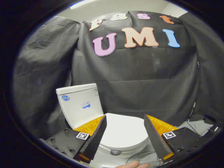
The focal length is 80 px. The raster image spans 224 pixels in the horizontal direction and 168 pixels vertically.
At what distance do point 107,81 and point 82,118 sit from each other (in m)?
0.47

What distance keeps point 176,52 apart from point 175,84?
39.9 cm

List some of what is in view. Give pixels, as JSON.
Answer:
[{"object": "closed glossy white oval lid", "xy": [123, 131]}]

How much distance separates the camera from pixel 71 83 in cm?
90.0

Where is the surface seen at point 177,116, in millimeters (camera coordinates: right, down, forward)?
(726, 423, 557)

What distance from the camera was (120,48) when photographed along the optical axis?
0.71 metres

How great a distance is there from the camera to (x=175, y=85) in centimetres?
58.6

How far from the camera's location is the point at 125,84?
0.74m

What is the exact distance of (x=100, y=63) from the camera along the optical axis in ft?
2.67

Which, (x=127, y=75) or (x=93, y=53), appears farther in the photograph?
(x=93, y=53)

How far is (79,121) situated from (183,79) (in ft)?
3.47

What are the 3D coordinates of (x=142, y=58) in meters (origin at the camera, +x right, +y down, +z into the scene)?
(0.281, -0.282, 0.656)

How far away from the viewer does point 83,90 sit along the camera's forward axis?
1.769ft

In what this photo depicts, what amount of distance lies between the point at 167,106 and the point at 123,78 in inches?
22.85

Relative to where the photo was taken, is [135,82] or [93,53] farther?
[93,53]

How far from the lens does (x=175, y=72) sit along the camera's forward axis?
1.887 ft

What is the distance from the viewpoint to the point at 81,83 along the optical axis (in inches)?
34.86
